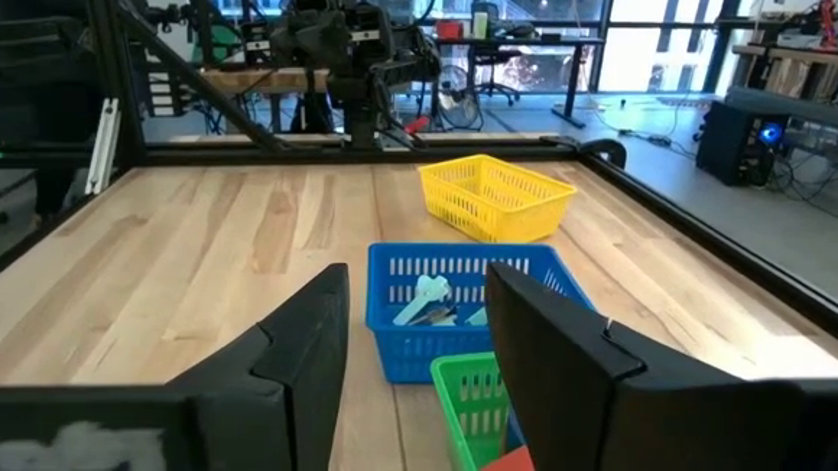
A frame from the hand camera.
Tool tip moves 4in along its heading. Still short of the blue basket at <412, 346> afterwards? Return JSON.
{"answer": true}

